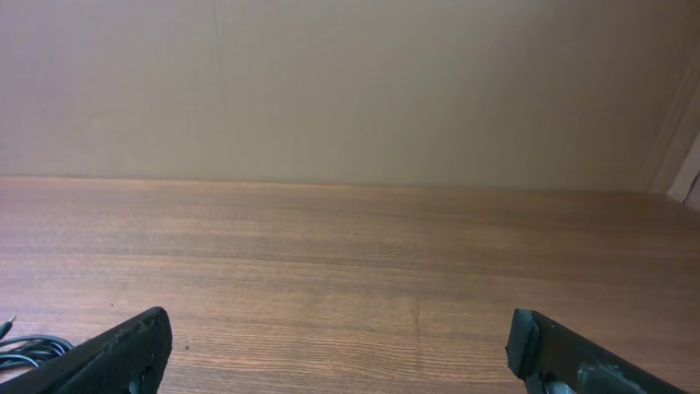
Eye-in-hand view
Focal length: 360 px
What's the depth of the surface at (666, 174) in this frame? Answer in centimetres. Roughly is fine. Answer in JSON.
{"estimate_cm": 58}
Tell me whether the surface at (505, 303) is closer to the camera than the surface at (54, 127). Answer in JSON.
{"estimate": true}
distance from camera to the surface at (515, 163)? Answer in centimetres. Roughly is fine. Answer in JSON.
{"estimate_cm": 61}
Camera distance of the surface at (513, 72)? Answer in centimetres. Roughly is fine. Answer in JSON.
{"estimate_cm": 54}
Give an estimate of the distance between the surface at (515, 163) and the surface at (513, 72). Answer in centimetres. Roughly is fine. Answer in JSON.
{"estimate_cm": 15}
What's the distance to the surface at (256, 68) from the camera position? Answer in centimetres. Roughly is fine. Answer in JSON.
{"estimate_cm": 56}
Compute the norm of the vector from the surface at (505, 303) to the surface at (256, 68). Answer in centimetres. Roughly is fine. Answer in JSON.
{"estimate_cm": 48}
